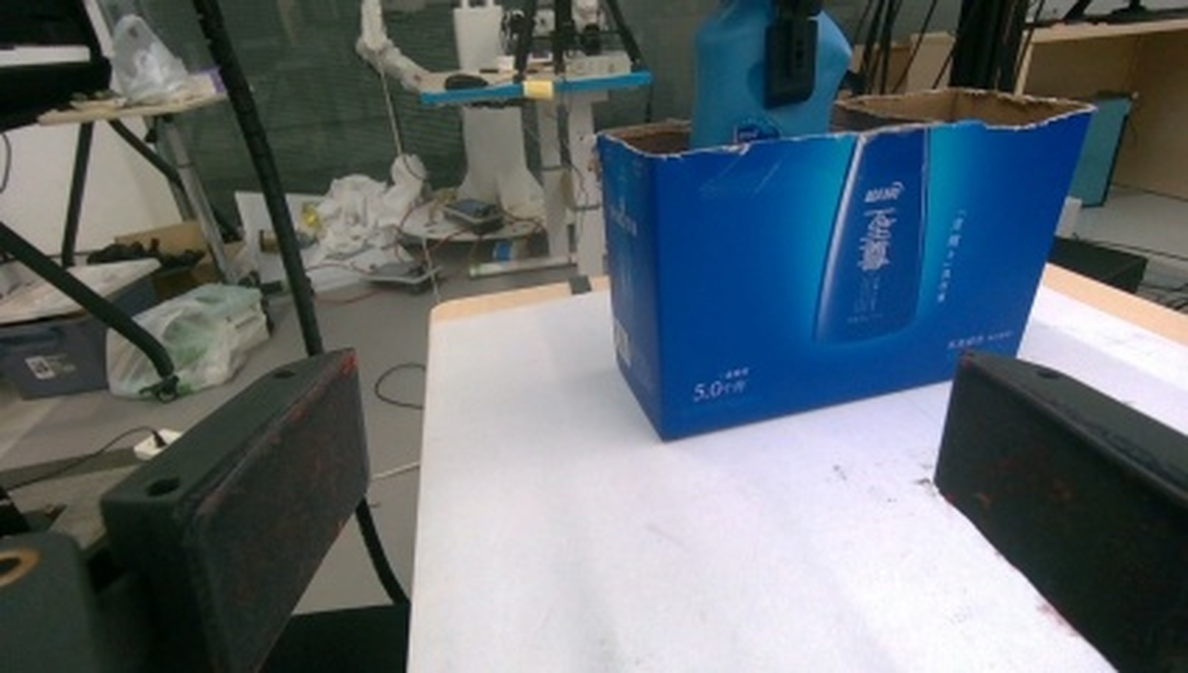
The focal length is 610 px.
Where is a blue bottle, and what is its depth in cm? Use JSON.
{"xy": [749, 43], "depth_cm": 38.0}
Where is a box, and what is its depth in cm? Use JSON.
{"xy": [827, 259], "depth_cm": 41.1}
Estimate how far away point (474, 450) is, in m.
0.467
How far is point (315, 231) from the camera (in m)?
3.291
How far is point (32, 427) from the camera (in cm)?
228.2
